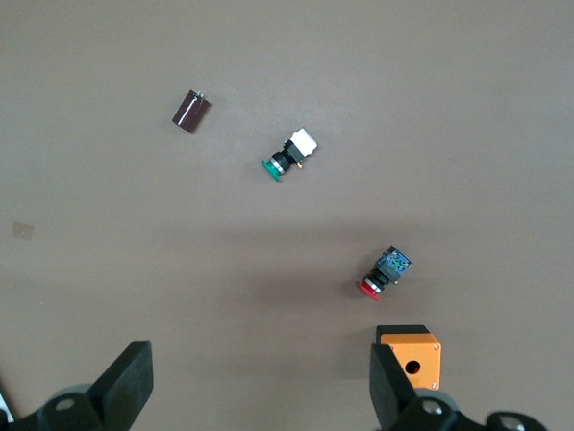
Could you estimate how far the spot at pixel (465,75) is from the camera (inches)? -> The spot at pixel (465,75) sits about 20.5 inches away.
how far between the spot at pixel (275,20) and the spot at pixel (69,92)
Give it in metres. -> That's roughly 0.314 metres.
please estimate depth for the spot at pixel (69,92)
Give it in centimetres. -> Somewhere near 53.6 centimetres.
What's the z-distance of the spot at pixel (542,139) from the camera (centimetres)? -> Depth: 53.1 centimetres.
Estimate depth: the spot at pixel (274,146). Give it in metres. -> Roughly 0.541 metres.
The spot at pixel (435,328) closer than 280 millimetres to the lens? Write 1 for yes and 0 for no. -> 0
